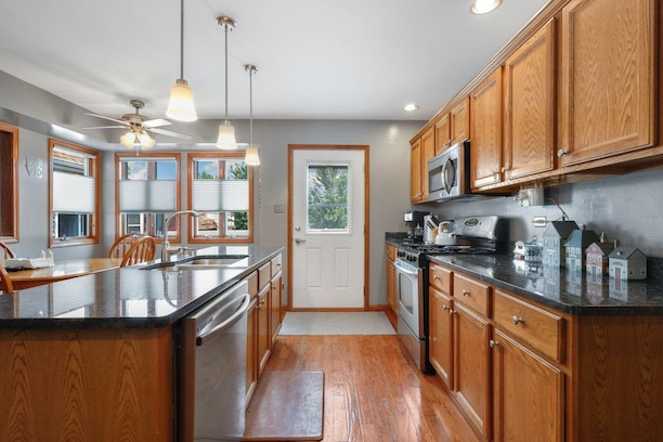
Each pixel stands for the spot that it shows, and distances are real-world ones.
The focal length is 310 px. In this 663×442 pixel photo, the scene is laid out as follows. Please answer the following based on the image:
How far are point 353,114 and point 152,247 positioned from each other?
2795 mm

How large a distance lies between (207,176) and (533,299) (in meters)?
4.16

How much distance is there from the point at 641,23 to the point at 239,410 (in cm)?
218

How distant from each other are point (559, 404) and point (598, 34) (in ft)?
4.58

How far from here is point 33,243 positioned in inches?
132

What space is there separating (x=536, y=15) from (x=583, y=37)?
1.18 feet

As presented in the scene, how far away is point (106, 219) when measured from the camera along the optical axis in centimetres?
434

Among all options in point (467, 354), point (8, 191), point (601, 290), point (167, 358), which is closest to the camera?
point (167, 358)

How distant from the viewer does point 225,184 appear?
4.25 meters

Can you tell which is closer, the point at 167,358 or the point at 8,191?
the point at 167,358

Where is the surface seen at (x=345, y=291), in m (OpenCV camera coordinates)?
(0.17, 0.91, 4.03)

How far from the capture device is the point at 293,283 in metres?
4.00

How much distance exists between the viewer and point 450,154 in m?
2.64

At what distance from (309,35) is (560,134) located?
1.72m

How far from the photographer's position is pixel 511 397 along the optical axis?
4.29 ft

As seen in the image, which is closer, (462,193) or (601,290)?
(601,290)

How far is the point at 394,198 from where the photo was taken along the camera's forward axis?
4.05m

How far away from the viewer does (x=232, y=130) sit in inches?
92.1

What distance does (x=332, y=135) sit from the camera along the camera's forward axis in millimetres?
4037

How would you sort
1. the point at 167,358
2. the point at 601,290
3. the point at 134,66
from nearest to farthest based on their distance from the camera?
1. the point at 167,358
2. the point at 601,290
3. the point at 134,66

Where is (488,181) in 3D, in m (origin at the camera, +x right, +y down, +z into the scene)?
(1.08, -0.27, 2.16)

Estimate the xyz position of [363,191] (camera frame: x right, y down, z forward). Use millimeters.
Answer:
(411, -389, 4054)

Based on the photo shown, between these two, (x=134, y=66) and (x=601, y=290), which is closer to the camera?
(x=601, y=290)
